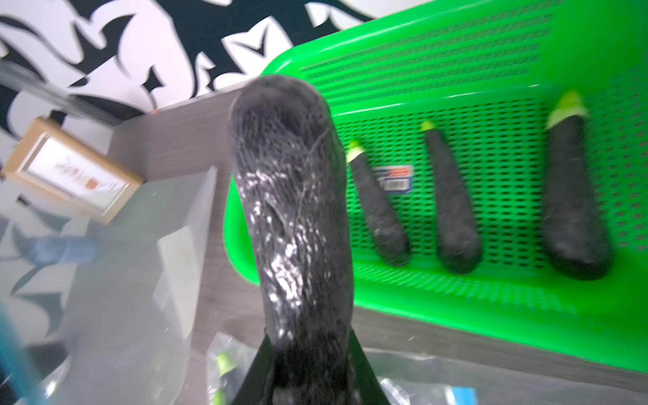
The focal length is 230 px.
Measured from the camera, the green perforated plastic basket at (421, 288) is 8 in away.
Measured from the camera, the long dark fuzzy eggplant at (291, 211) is 2 in away.
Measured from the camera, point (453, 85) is 10 in away.
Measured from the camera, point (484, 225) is 9 in away.
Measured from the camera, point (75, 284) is 23 in away.
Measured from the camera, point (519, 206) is 9 in away.
